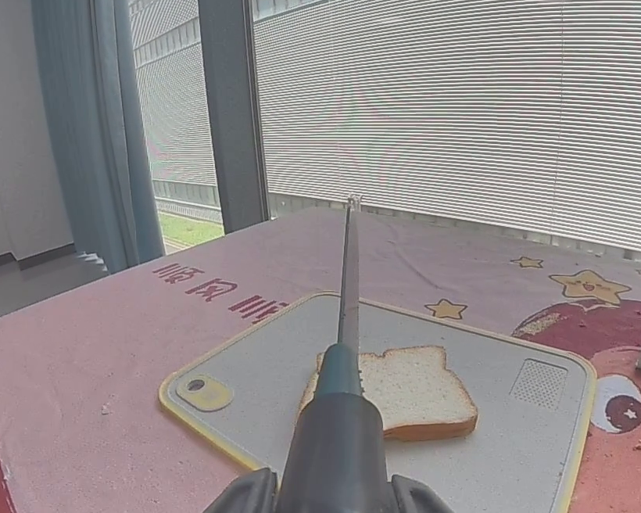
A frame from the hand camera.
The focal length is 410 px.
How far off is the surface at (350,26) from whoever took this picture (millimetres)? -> 1049 millimetres
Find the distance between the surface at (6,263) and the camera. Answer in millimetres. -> 2825 millimetres
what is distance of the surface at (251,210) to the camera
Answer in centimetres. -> 149 centimetres
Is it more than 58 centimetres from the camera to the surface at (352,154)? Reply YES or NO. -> YES
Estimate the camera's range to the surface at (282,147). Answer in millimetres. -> 1370 millimetres
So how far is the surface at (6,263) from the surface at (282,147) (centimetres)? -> 285 centimetres
